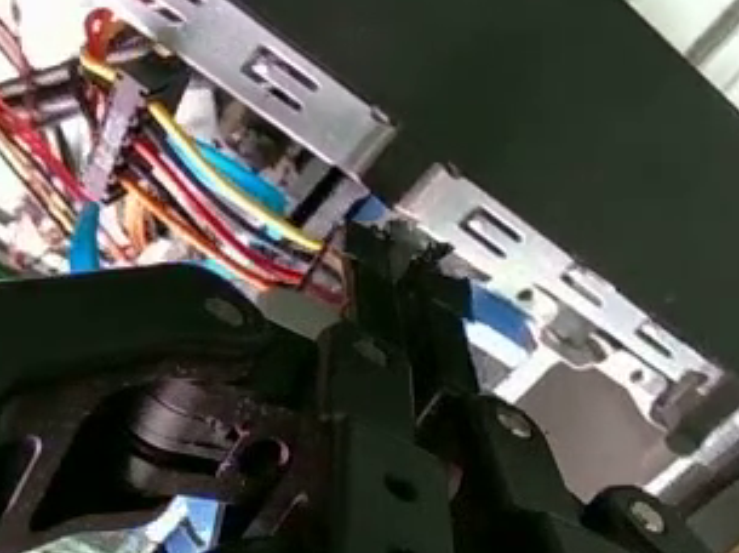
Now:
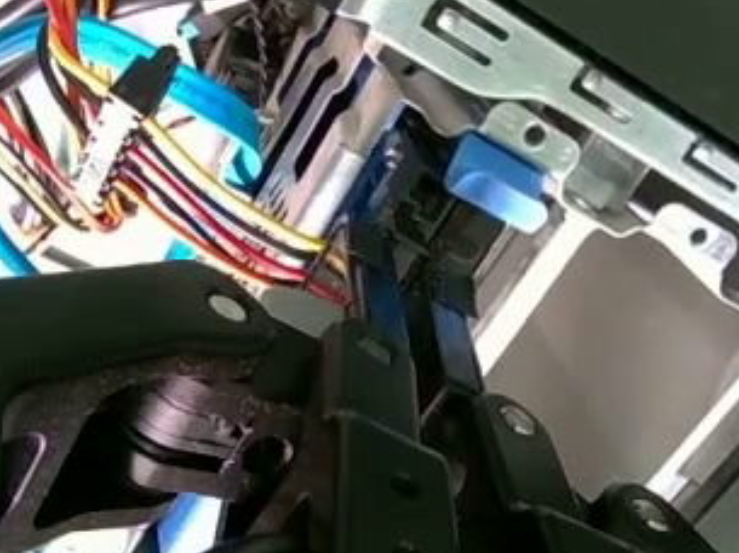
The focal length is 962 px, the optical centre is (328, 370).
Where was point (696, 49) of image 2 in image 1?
[658, 265]
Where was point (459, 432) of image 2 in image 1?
on the gripper
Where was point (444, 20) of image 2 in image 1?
[474, 222]
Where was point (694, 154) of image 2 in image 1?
[643, 328]
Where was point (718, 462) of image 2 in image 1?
hidden
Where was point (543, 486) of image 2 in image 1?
on the gripper
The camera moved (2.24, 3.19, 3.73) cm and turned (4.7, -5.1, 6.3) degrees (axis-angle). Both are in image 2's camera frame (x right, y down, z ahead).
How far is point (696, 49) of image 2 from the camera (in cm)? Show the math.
In image 1: (658, 265)
Lens distortion: small
With the camera's turn undone = (658, 265) rotated by (-4.7, 5.1, -6.3) degrees = (744, 301)
Parallax in y = 301 − 49 = 252 px
Pixels from centre = 301 − 370 = -69 px
Depth = (focal length × move down − pixels from centre × move ahead) ÷ parallax = (962 × 3.19 − (-69) × 3.73) ÷ 252 = (3068.78 − (-257.37)) ÷ 252 = 3326.15 ÷ 252 = 13.2 cm
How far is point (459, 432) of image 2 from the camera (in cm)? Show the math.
In image 1: it moves with the camera, so can't triangulate
Depth ≈ 13.2 cm
